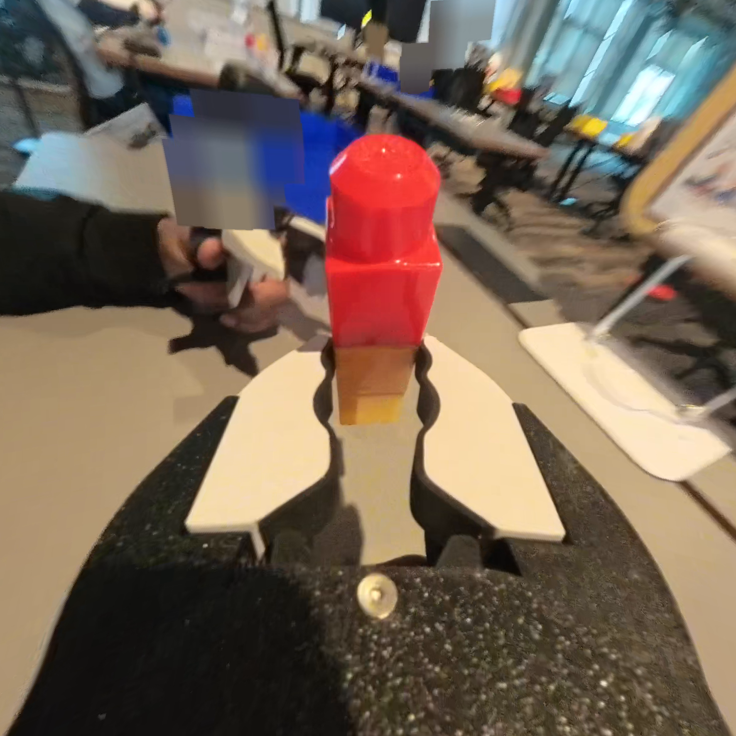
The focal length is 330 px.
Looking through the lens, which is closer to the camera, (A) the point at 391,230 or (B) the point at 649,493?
(A) the point at 391,230

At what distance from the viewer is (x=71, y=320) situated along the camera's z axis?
304 millimetres

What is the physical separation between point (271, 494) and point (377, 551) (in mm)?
190

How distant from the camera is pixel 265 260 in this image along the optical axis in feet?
0.663

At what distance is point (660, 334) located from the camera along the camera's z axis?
2.297 meters

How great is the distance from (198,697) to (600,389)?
0.465 m

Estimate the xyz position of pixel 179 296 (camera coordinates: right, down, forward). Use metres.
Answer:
(-0.197, -0.076, 0.354)

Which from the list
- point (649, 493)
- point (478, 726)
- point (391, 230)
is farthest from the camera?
point (649, 493)

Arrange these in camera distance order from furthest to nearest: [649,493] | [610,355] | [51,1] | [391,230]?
1. [51,1]
2. [610,355]
3. [649,493]
4. [391,230]

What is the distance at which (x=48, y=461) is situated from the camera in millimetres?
223

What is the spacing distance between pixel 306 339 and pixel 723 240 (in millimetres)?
450

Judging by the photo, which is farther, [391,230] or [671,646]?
[391,230]

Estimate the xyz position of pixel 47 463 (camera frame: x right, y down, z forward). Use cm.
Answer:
(-20.5, 6.1, 22.2)

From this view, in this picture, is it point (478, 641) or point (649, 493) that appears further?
point (649, 493)

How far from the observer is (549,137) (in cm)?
265.3

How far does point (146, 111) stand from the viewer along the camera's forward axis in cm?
139.8

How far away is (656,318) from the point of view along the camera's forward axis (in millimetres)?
2491

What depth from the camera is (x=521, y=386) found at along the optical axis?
376 millimetres

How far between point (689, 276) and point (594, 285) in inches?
56.91

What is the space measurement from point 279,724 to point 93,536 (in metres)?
0.228

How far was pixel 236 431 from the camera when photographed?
0.082 meters

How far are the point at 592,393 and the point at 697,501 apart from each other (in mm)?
132

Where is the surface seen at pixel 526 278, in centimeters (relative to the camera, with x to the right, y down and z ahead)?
(27.9, -16.0, 57.5)
